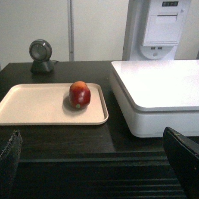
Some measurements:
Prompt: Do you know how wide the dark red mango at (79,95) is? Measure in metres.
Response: About 0.06 metres.

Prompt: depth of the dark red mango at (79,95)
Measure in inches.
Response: I'd say 18 inches.

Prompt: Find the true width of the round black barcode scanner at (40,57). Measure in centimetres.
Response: roughly 8 centimetres

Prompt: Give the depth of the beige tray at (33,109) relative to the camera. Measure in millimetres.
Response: I'd estimate 490 millimetres.

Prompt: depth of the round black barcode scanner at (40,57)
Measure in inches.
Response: Estimated at 28 inches.

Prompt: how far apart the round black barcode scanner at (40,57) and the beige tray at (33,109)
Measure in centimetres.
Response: I get 30 centimetres.

